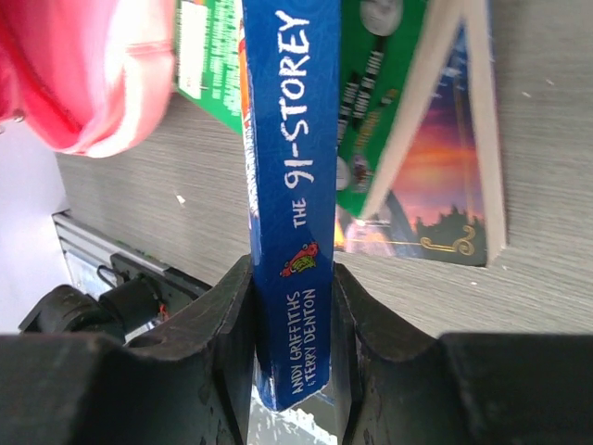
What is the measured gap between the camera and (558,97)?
19.9cm

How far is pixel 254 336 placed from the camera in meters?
0.119

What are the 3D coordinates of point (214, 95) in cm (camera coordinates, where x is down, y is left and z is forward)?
(-9.2, 6.0, 29.1)

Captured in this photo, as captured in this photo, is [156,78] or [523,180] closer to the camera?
[523,180]

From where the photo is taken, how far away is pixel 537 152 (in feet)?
0.699

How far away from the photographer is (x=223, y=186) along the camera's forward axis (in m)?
0.391

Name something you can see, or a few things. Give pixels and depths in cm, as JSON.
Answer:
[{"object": "glossy blue paperback", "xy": [291, 139], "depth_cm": 9.9}]

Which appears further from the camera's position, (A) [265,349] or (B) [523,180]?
(B) [523,180]

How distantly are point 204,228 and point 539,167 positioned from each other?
1.065 ft

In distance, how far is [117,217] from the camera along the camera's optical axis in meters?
0.566

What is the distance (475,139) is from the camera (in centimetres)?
20.1

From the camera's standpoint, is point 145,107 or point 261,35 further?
point 145,107

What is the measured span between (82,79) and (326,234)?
38.6 centimetres

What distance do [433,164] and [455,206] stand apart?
0.086ft

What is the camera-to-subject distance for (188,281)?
49.5 cm

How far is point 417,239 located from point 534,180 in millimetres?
72

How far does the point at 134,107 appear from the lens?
28.8cm

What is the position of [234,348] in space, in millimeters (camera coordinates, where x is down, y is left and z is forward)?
(26, 13, 83)
